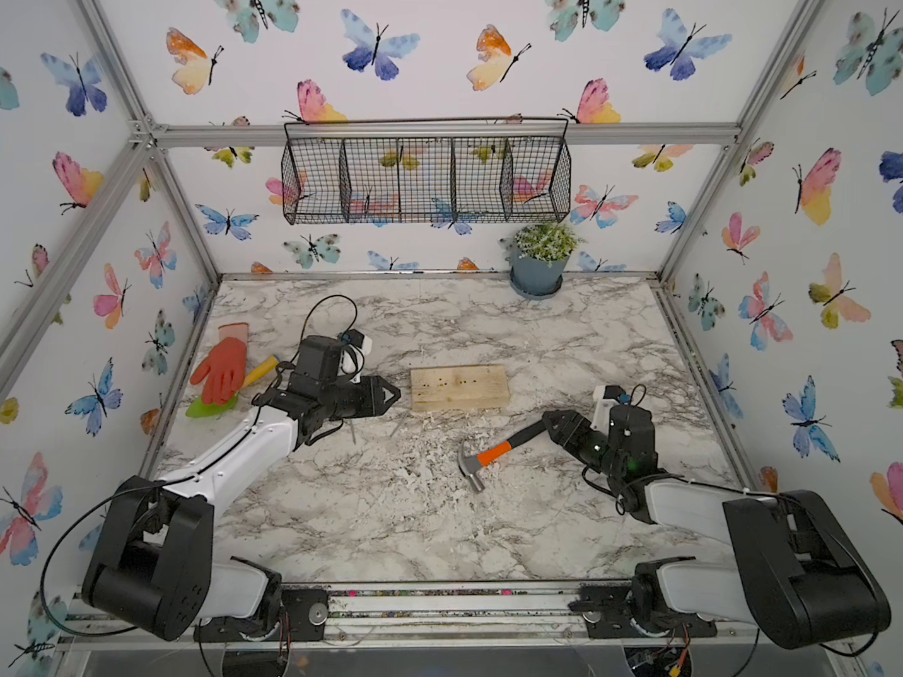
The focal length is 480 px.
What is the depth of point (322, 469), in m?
0.911
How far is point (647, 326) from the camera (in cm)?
113.3
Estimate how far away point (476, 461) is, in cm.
90.6
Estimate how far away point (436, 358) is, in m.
1.075
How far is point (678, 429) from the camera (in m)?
0.963
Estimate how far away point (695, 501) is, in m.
0.565
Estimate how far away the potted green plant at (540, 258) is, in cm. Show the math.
Edge pixels: (515, 248), (566, 268)
Actual size ≈ 12.7 cm
Size in pixels = √((566 − 515)² + (268 − 248)²) = 55 px
Distance = focal length × actual size / size in pixels = 480 × 12.7 / 55 = 110.8 cm
